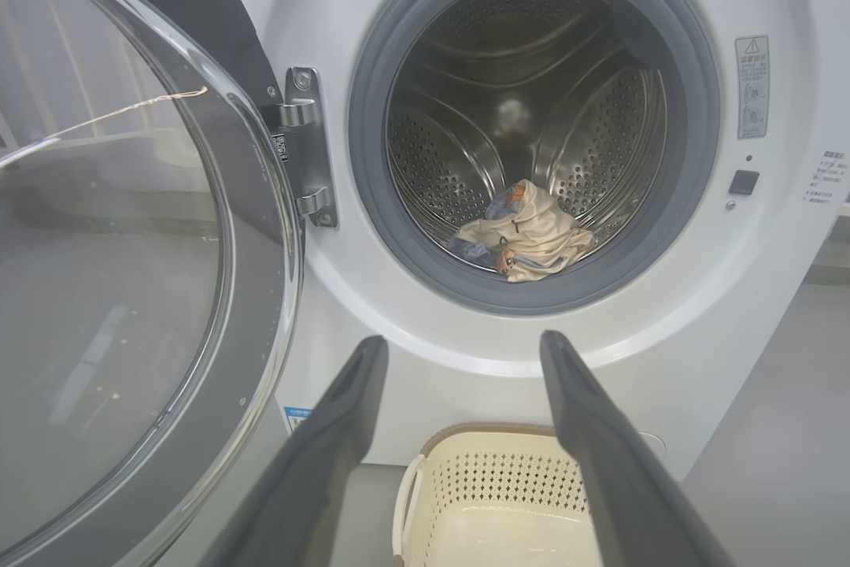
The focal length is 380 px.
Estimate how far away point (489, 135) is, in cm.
66.6
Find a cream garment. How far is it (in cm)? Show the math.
Location: (535, 235)
Edge pixels: (496, 268), (557, 204)
Apparent size = sqrt((557 - 496)^2 + (268 - 204)^2) = 88 px
Physical size: about 10.9 cm
Distance = focal length * physical size / apparent size = 380 * 10.9 / 88 = 47.1 cm
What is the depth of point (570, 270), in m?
0.456
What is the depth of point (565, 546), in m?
0.516
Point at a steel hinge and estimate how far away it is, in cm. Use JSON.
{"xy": [297, 132], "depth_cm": 32.1}
